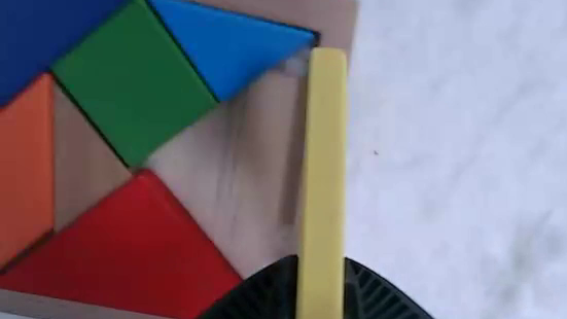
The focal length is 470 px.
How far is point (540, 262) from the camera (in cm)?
17.0
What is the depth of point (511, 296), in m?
0.174
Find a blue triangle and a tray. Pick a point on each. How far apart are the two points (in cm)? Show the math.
Blue triangle: pixel (233, 43), depth ≈ 14.5 cm
Tray: pixel (334, 23), depth ≈ 14.5 cm
Offset across the image ≈ 3.2 cm
Depth offset = 14.5 − 14.5 = 0.0 cm
Total distance = √(offset across the image² + depth offset²) = √(3.2² + 0.0²) = 3.2 cm
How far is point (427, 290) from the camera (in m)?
0.175
